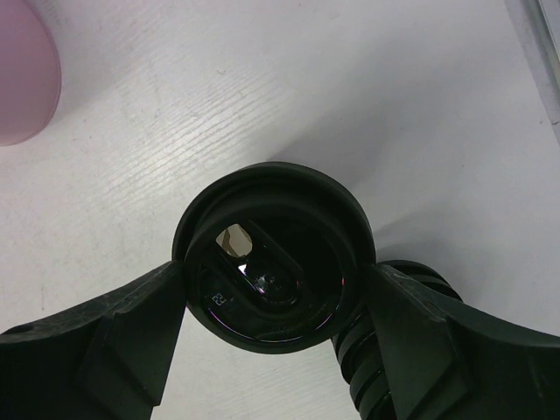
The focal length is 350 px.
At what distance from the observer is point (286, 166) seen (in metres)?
0.14

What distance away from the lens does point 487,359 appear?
62 millimetres

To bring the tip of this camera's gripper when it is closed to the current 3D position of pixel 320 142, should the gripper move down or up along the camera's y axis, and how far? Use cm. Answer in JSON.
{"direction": "up", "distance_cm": 6.2}

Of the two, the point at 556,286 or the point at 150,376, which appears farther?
the point at 556,286

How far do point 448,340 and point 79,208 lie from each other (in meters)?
0.25

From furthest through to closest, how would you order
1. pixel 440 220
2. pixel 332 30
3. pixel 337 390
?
pixel 337 390, pixel 440 220, pixel 332 30

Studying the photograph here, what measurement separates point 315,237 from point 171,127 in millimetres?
139

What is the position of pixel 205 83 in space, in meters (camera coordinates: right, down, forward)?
(-0.046, -0.079, 0.217)

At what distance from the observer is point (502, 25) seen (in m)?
0.20

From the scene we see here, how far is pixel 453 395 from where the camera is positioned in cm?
7.3

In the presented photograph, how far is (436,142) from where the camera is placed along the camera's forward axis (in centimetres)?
22.2

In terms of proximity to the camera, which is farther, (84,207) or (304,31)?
(84,207)

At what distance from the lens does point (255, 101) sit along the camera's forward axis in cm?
21.9

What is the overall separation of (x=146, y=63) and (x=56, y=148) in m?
0.09

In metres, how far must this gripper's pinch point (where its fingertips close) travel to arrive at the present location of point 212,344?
0.16

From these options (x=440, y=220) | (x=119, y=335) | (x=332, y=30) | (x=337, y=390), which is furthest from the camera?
(x=337, y=390)

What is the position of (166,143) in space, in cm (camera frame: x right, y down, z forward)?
(-7.4, -4.3, 22.9)

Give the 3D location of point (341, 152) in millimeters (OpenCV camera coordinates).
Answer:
(42, -37, 227)

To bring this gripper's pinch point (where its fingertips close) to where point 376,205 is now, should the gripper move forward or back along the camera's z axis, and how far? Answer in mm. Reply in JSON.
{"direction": "forward", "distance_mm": 87}

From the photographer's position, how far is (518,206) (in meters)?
0.23

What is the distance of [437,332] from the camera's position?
0.08 m

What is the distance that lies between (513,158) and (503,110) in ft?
0.11

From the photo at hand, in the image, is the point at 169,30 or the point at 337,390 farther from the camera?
the point at 337,390

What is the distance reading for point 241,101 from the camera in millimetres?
219

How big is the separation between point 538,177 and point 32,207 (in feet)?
1.16

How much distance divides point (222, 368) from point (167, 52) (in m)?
0.24

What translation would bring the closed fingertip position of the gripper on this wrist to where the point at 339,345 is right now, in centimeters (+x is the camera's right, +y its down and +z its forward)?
(4.2, 6.9, 7.2)
